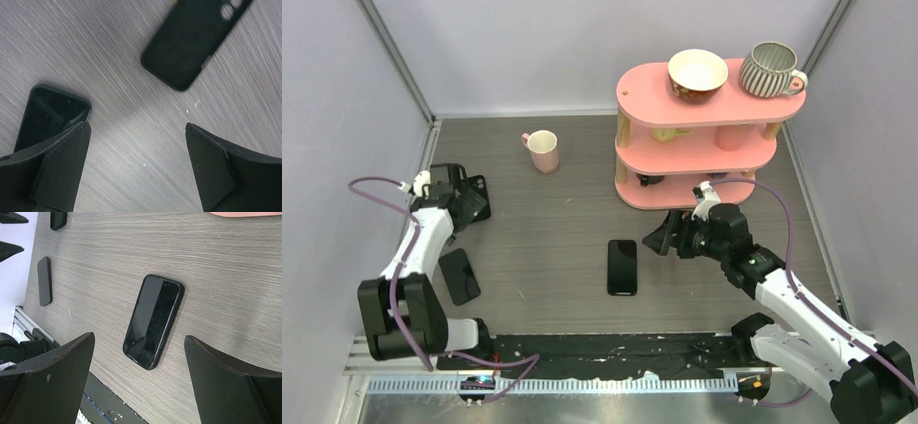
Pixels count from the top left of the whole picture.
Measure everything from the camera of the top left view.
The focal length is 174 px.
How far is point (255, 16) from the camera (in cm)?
22.5
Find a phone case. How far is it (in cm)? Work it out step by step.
Pixel: (194, 44)
Opposite edges: (169, 12), (217, 48)
Size in pixels = sqrt((217 - 169)^2 + (48 - 12)^2) = 60 px
Real size: about 7.8 cm
Distance = focal length * real size / size in pixels = 174 * 7.8 / 60 = 22.6 cm
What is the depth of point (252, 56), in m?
0.24
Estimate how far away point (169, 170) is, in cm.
26.8
